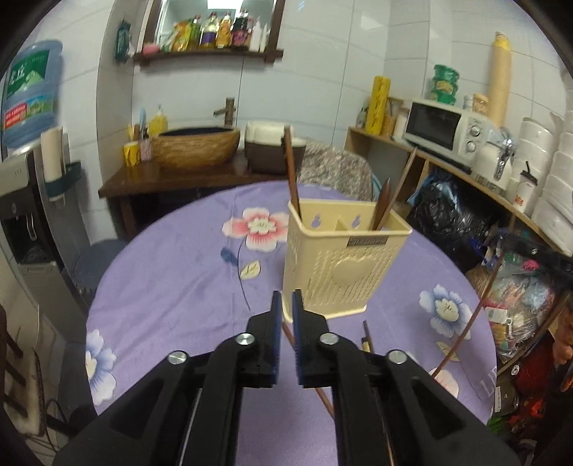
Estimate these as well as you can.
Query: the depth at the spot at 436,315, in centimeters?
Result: 31.7 cm
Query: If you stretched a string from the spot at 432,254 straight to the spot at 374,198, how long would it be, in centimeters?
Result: 59.0 cm
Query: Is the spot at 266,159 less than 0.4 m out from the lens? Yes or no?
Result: no
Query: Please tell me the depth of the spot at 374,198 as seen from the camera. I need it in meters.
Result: 1.007 m
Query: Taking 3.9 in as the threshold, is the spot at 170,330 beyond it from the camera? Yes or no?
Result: yes
